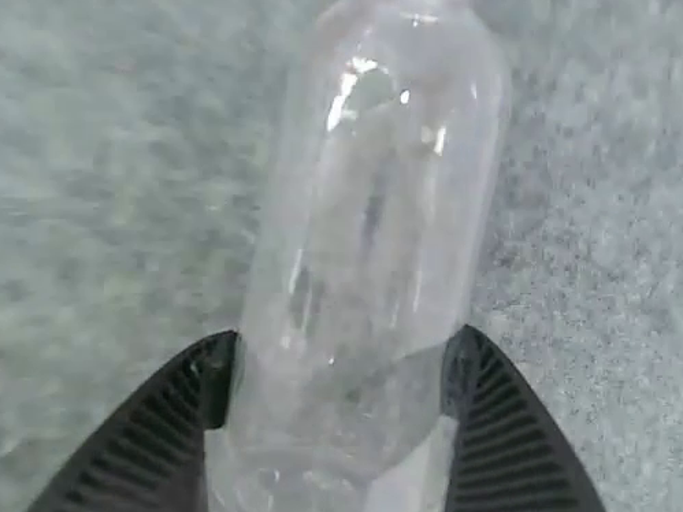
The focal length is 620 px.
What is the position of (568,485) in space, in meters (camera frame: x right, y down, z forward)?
(0.033, 0.033, 0.091)

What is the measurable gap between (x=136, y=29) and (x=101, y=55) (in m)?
0.01

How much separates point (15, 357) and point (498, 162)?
16.6 cm

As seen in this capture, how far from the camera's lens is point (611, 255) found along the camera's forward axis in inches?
9.18

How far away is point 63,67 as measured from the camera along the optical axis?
0.18 metres

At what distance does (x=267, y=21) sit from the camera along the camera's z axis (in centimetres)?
19.5

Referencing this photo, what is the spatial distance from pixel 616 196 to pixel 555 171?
28mm

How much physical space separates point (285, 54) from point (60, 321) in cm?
10.6

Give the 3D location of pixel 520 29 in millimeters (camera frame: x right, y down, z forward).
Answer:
(64, -80, 219)

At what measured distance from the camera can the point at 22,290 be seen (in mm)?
178

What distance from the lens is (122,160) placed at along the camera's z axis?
0.18 m

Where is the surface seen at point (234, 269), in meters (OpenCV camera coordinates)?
(-0.034, 0.004, 0.194)

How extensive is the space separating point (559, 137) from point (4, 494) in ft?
0.70

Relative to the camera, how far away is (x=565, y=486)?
0.09 metres

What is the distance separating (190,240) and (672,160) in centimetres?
18.4

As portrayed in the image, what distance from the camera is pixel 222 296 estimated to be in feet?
0.64

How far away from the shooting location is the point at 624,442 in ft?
0.78

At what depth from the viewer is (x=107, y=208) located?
18.4cm
